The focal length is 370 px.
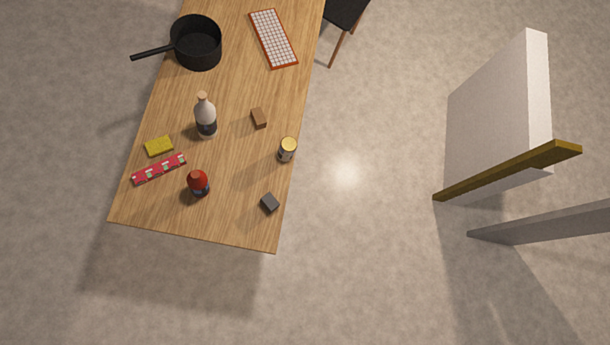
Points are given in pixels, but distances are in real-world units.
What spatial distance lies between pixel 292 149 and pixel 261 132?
0.200m

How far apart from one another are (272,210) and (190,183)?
322 mm

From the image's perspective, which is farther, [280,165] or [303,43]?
[303,43]

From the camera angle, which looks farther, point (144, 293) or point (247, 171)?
point (144, 293)

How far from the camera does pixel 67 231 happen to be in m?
2.108

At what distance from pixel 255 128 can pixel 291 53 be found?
39.5cm

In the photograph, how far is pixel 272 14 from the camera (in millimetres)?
1670

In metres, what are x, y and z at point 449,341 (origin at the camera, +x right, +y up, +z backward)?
(0.921, -1.077, -2.330)

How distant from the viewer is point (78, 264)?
2069 millimetres

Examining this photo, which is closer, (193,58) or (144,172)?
(144,172)

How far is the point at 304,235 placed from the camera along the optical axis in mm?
2356

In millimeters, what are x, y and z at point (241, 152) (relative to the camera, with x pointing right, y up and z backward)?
(-255, 79, -1468)

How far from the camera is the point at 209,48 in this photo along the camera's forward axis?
1573 mm

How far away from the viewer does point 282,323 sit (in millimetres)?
2178

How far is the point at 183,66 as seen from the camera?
1522mm

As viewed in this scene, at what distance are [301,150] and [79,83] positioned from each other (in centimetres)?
150.7

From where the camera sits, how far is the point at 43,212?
2.113 m
